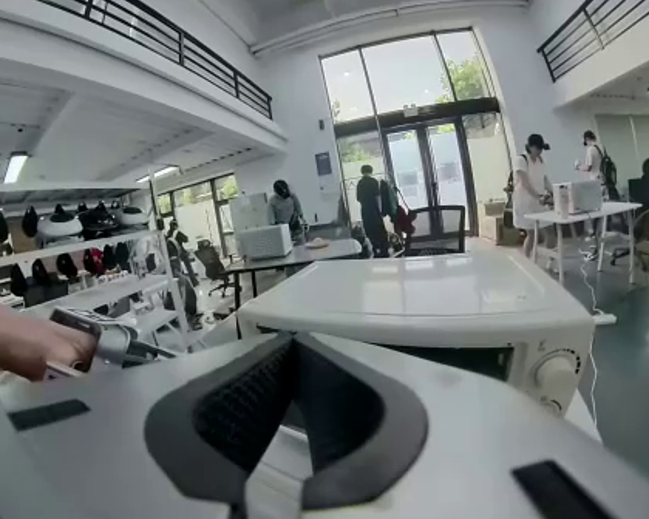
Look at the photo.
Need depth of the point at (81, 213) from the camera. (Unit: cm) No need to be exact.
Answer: About 126 centimeters
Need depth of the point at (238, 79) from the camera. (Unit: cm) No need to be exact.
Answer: About 325 centimeters
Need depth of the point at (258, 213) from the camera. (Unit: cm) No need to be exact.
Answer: About 485 centimeters
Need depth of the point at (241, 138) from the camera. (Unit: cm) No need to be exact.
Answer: About 323 centimeters
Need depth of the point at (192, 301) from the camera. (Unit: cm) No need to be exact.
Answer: About 349 centimeters
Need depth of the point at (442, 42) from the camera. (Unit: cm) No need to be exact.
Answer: About 353 centimeters
